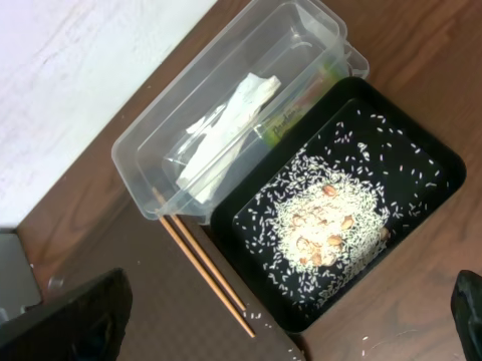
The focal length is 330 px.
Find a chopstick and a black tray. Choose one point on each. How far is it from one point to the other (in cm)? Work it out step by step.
Chopstick: pixel (228, 305), depth ≈ 43.1 cm
Black tray: pixel (421, 163), depth ≈ 38.3 cm
Offset across the image ≈ 30.0 cm
Depth offset = 43.1 - 38.3 = 4.8 cm
Straight-line distance = sqrt(offset across the image^2 + depth offset^2) = sqrt(30.0^2 + 4.8^2) = 30.4 cm
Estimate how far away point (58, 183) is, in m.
0.603
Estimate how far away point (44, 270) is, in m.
0.573
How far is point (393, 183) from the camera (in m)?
0.390
